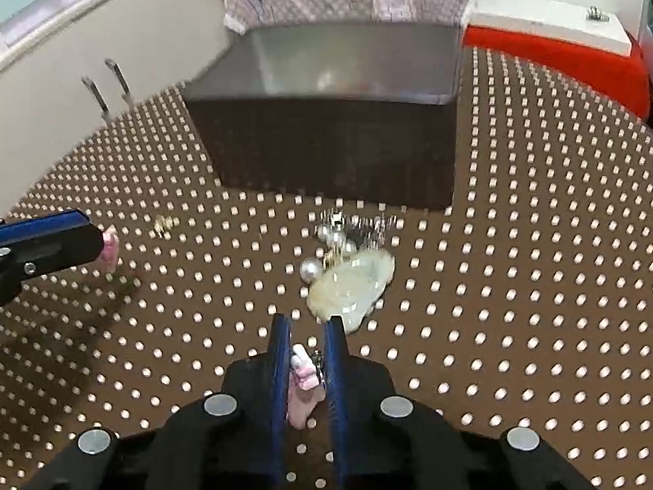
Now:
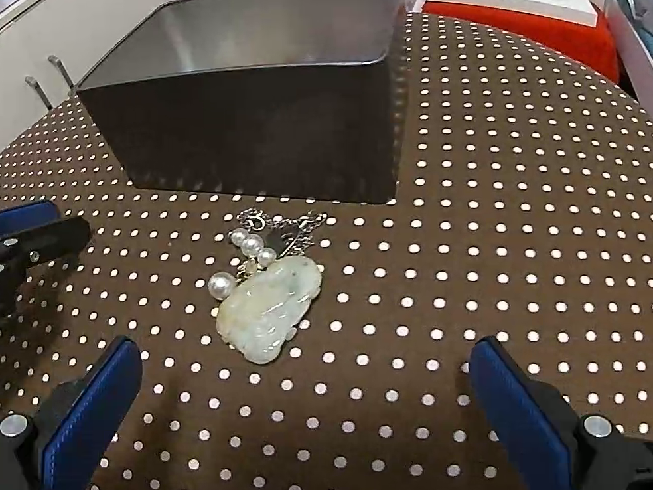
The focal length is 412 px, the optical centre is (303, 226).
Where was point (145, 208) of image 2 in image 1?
[235, 204]
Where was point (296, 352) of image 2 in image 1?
[373, 325]
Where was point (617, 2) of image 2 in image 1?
[651, 32]
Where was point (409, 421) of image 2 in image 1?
[462, 382]
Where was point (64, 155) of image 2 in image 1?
[147, 153]
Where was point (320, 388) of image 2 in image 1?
[392, 354]
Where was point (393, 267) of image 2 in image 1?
[450, 262]
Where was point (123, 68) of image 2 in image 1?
[215, 85]
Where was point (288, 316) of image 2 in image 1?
[368, 296]
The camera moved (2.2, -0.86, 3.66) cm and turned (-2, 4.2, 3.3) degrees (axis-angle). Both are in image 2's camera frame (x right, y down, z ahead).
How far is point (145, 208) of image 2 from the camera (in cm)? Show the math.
Same point in image 1: (235, 204)
Lens distortion: too large to triangulate
Estimated depth ≈ 20.0 cm
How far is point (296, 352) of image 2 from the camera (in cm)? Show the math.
Same point in image 1: (373, 325)
Lens distortion: small
With the camera's turn undone = (373, 325) rotated by (2, -4.2, -3.3) degrees = (347, 306)
Parallax in x = 347 − 296 = 51 px
Pixels from centre = 347 − 303 = 44 px
Depth = (focal length × move right − pixels from centre × move ahead) ÷ parallax = (412 × 2.2 − 44 × 3.66) ÷ 51 = (906.4 − 161.04) ÷ 51 = 745.36 ÷ 51 = 14.6 cm
